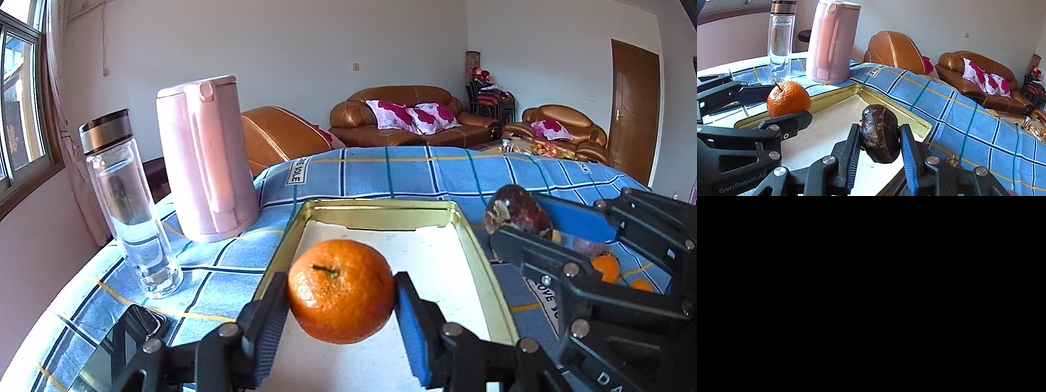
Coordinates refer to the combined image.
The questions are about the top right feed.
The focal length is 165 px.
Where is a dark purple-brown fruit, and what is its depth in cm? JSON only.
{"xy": [880, 136], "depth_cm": 10.3}
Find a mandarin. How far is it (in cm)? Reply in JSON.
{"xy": [788, 99], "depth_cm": 13.2}
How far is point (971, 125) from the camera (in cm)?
35.6
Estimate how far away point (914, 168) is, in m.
0.07
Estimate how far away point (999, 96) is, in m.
2.14
